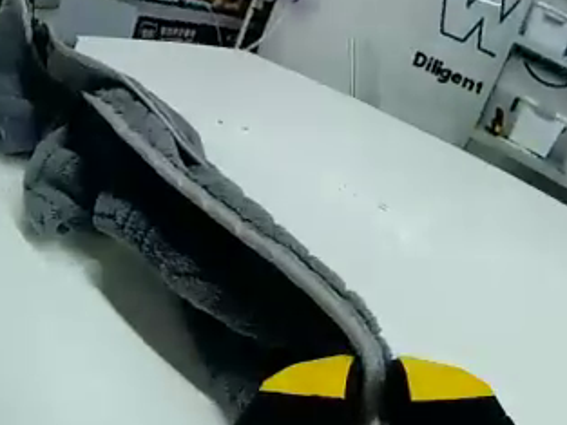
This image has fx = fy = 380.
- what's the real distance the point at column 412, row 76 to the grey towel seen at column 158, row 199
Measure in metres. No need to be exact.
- 2.6 meters
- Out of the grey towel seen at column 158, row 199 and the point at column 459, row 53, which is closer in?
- the grey towel seen at column 158, row 199
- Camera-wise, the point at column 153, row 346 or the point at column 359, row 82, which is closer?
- the point at column 153, row 346
